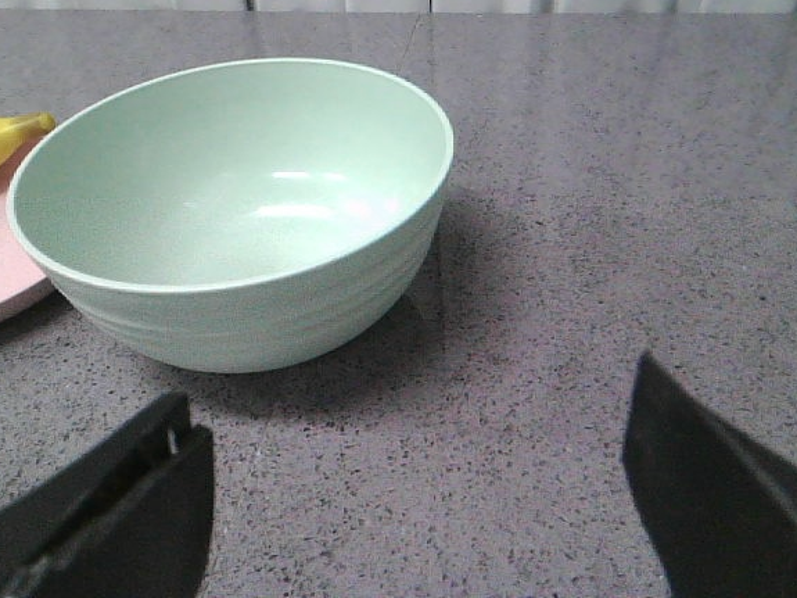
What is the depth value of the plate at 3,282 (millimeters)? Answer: Roughly 392 mm
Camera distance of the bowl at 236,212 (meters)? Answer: Roughly 0.405 m
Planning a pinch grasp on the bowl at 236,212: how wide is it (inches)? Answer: Roughly 6.9 in
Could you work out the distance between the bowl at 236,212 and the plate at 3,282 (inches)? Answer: Roughly 5.3 in
